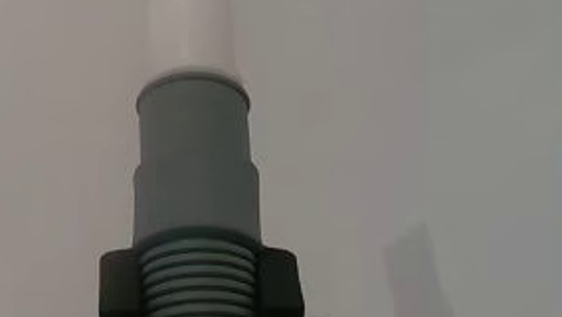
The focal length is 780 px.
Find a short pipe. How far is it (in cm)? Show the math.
Position in the image: (192, 155)
Opposite edges: (136, 213), (258, 208)
Apparent size = √((258 − 136)² + (213 − 208)²) = 122 px
True size ≈ 2.5 cm
Distance from the camera = focal length × true size ÷ apparent size = 780 × 2.5 ÷ 122 = 16.0 cm
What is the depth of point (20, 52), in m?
0.446
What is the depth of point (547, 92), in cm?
21.9
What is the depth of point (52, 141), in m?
0.439
